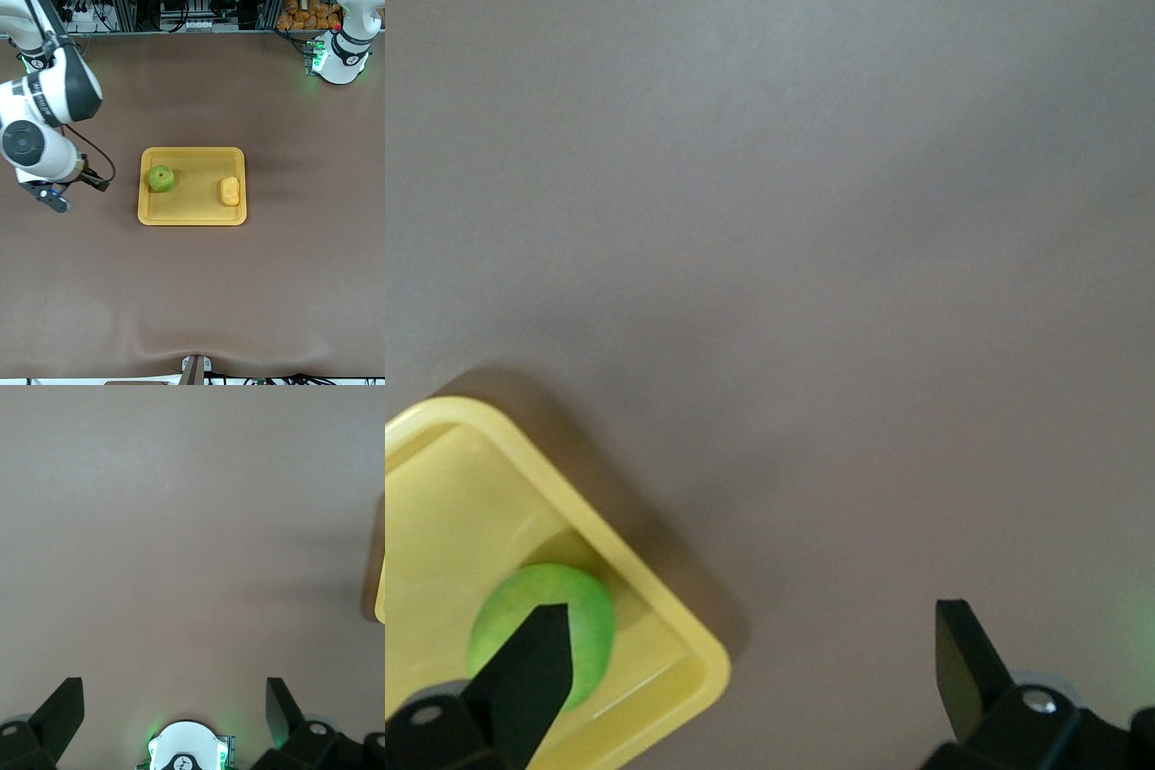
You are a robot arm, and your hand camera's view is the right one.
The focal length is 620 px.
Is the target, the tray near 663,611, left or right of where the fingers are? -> left
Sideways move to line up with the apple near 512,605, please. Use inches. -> 5.5 inches to the left
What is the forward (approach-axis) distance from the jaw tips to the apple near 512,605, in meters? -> 0.162 meters
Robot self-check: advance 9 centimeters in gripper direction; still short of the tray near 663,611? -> yes
